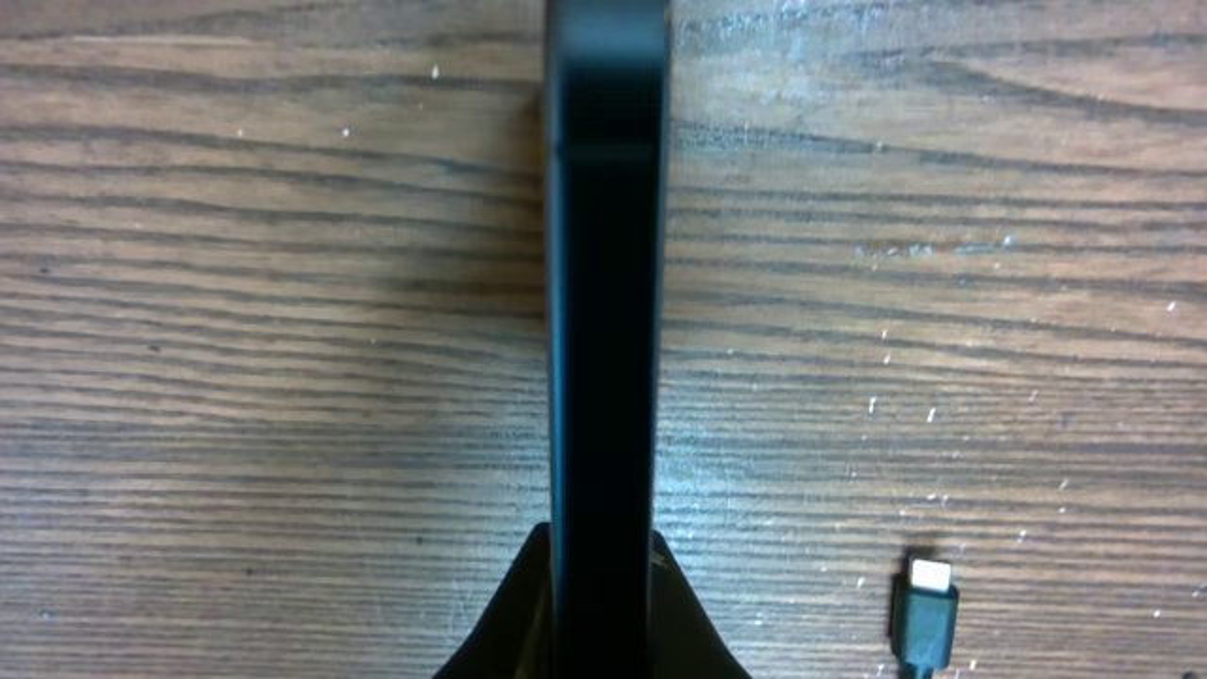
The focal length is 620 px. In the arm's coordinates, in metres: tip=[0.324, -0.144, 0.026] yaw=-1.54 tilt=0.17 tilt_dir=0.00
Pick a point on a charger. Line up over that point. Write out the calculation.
Charger: pixel (926, 610)
Where the gripper would land: (599, 454)
Offset right in the picture ≈ 0.072 m
Offset up in the picture ≈ -0.033 m
Picture right, in the arm's axes = (cos(yaw), sin(yaw)) = (cos(-1.54), sin(-1.54)) = (0.031, -1.000)
Picture up, in the arm's axes = (-sin(yaw), cos(yaw)) = (1.000, 0.031)
Move = offset right × picture right + offset up × picture up = 0.072 × (0.031, -1.000) + (-0.033) × (1.000, 0.031) = (-0.031, -0.073) m
Goal = tip + move = (0.324, -0.144) + (-0.031, -0.073) = (0.293, -0.217) m
Distance to move = √((-0.031)² + (-0.073)²) = 0.079 m
Already lined up (within 0.02 m)? 0.079 ≥ 0.02, so no
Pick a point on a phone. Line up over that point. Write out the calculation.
Phone: pixel (604, 283)
Where the gripper would land: (599, 454)
Offset right in the picture ≈ 0.001 m
Offset up in the picture ≈ 0.051 m
Picture right, in the arm's axes = (cos(yaw), sin(yaw)) = (cos(-1.54), sin(-1.54)) = (0.031, -1.000)
Picture up, in the arm's axes = (-sin(yaw), cos(yaw)) = (1.000, 0.031)
Move = offset right × picture right + offset up × picture up = 0.001 × (0.031, -1.000) + 0.051 × (1.000, 0.031) = (0.051, 0.001) m
Goal = tip + move = (0.324, -0.144) + (0.051, 0.001) = (0.375, -0.143) m
Distance to move = √(0.051² + 0.001²) = 0.051 m
Already lined up (within 0.02 m)? 0.051 ≥ 0.02, so no
